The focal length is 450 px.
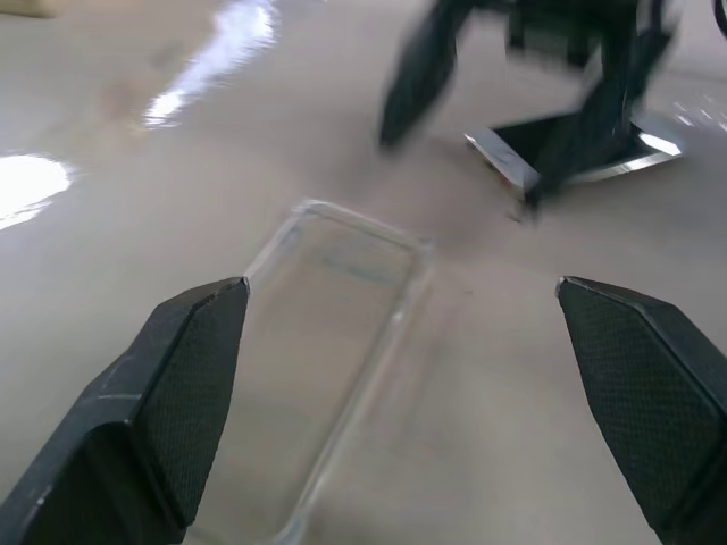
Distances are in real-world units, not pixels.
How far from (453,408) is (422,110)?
0.10m

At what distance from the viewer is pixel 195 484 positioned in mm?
71

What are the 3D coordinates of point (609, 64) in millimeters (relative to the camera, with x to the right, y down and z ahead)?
(86, -74, 156)

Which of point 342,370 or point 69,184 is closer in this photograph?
point 342,370

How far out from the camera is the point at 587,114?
0.15 meters

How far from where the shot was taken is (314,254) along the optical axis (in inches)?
6.59

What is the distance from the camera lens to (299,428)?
123 mm

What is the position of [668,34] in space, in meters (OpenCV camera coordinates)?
(0.106, -0.084, 0.155)

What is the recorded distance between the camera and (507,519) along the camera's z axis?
0.11 meters

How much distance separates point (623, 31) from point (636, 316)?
0.438 ft

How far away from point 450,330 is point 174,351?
0.336 ft

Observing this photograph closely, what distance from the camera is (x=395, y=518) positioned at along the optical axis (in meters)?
0.11

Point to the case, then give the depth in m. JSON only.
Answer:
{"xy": [331, 342], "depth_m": 0.144}

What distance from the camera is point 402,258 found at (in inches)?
6.64

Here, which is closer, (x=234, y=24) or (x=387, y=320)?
(x=387, y=320)

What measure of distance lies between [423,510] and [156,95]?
0.725ft

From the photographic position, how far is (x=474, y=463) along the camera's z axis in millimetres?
121

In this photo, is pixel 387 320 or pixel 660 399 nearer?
pixel 660 399
